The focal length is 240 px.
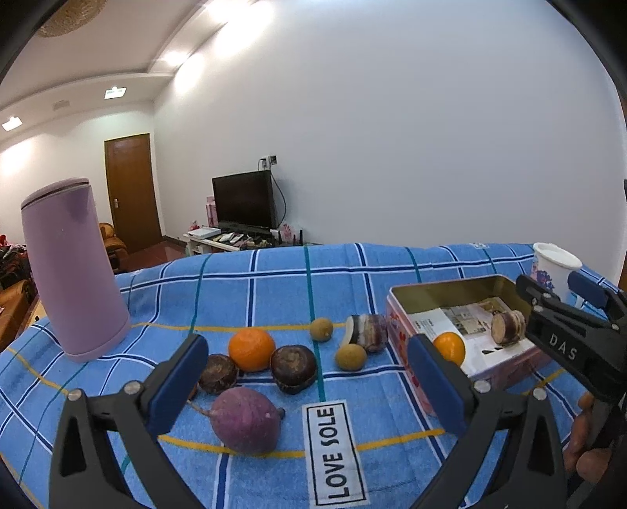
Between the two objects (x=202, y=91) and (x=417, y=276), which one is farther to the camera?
(x=202, y=91)

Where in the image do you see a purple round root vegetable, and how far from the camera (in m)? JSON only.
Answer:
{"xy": [247, 419], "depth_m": 0.124}

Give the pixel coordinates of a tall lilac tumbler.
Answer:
[75,269]

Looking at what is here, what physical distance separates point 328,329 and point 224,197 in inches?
79.84

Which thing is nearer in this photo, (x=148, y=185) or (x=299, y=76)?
(x=299, y=76)

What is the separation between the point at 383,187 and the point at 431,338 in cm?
121.0

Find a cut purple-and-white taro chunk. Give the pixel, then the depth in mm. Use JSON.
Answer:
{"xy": [368, 327], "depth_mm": 227}

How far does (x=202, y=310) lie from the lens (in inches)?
11.73

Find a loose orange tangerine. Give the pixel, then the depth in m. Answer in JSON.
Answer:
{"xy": [251, 349], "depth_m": 0.213}

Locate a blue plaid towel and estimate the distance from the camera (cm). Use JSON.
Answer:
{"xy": [274, 282], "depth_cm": 32.1}

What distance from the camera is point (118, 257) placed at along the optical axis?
7.942 feet

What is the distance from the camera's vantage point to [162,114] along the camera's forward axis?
2.79m

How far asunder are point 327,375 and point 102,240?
1.109 feet

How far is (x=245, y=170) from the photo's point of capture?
1.95 meters

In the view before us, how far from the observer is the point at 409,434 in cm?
13.9

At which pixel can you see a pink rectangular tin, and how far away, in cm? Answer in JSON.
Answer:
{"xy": [395, 325], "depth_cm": 23.3}

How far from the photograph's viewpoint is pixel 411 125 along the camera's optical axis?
1.04 m

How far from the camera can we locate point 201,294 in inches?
12.24

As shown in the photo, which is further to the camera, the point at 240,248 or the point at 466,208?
the point at 240,248

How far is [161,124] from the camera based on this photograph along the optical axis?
2877mm

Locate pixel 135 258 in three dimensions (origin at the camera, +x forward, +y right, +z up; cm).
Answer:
(313.4, -273.9, 15.8)

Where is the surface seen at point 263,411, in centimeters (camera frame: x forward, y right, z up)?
(13.2, -2.8, -9.2)

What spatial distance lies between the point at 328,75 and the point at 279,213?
1111 millimetres
